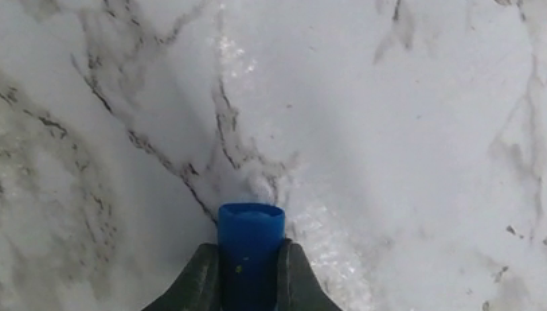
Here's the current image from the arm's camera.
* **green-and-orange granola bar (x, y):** Green-and-orange granola bar not visible
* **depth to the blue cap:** 141 millimetres
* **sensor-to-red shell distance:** Not in the image
